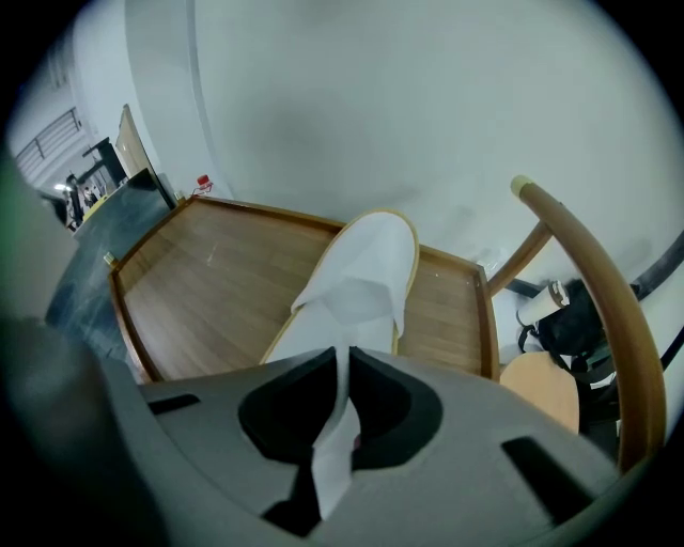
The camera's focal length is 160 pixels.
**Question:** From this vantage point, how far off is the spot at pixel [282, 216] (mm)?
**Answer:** 252 millimetres or so.

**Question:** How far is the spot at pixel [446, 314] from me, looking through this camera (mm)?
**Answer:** It's roughly 158 millimetres from the lens.

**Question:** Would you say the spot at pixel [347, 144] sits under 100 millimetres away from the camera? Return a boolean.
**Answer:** False

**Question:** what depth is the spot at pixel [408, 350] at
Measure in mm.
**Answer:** 135 millimetres from the camera.

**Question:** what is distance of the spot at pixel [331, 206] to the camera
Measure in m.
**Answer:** The depth is 0.400 metres.

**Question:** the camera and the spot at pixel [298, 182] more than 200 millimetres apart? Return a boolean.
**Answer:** True

